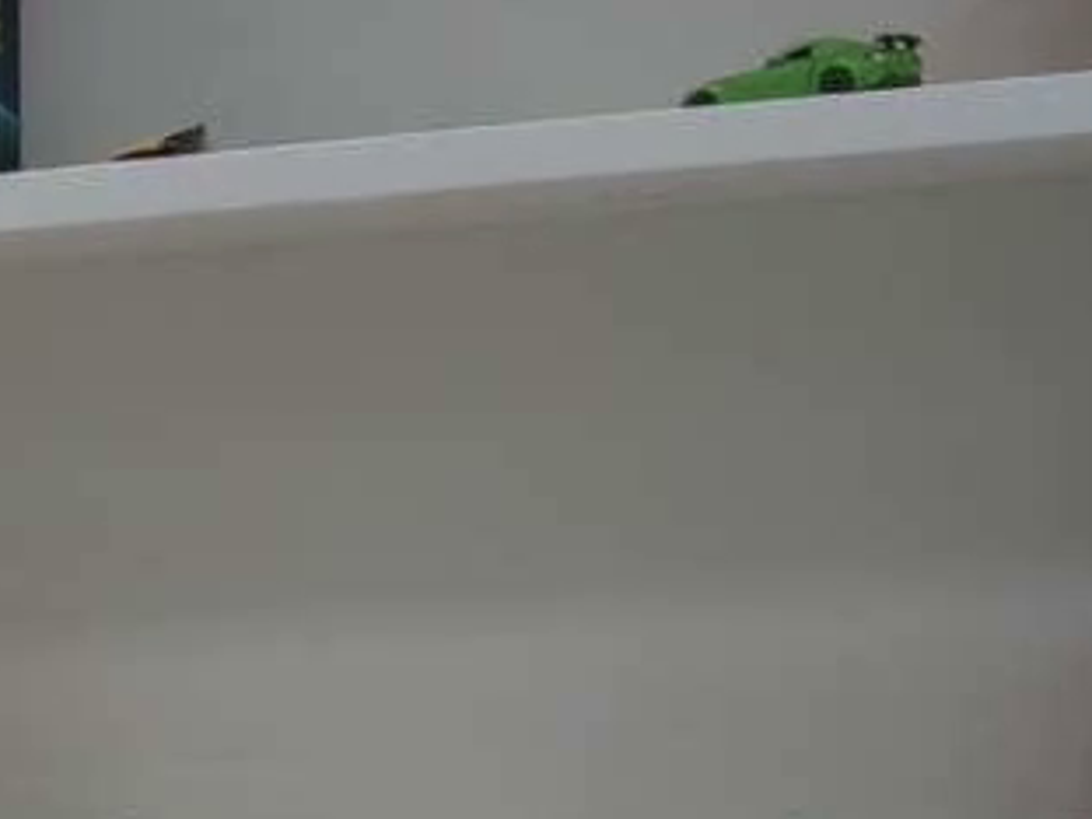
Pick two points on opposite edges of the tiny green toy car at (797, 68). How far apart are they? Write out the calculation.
True size ≈ 6.3 cm
Edges: (727, 75), (922, 57)
Size in pixels = √((922 - 727)² + (75 - 57)²) = 196 px
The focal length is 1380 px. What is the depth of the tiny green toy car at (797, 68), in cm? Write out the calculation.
Depth = focal length × true size / size in pixels = 1380 × 6.3 / 196 = 44.4 cm
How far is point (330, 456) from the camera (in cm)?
68.0
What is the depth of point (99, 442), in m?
0.69
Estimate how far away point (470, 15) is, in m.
0.64
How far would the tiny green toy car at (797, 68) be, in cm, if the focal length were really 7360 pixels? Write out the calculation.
Depth = focal length × true size / size in pixels = 7360 × 6.3 / 196 = 236.6 cm
